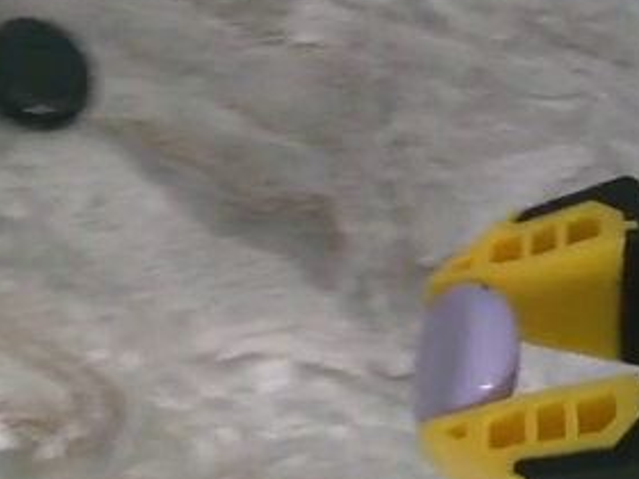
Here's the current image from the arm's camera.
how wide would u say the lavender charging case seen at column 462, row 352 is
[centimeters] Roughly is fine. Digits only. 3
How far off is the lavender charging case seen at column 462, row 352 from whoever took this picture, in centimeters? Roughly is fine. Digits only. 25
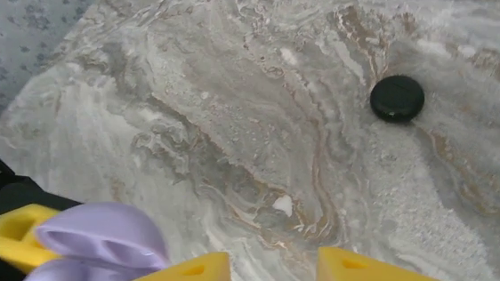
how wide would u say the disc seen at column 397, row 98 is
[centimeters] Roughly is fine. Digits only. 5
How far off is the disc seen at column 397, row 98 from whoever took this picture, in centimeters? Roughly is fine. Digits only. 32
